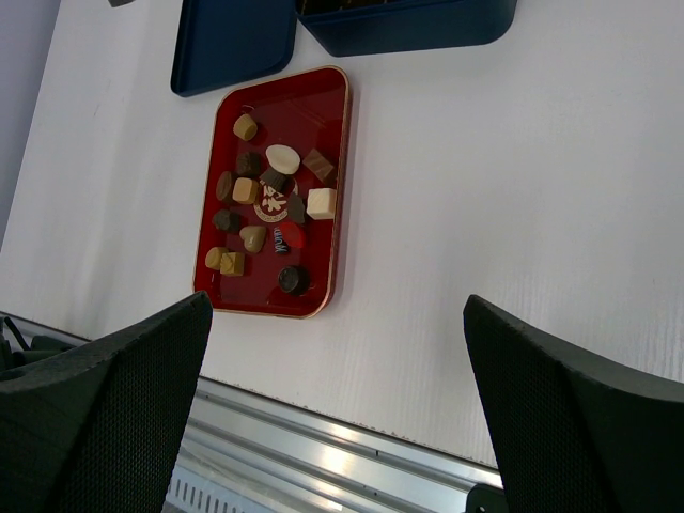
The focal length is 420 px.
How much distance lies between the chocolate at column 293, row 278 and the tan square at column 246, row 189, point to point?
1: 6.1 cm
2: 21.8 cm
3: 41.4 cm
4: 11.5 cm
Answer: 4
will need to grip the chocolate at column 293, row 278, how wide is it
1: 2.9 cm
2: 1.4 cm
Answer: 1
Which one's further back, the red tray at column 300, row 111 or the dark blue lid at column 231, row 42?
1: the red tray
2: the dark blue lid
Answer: 2
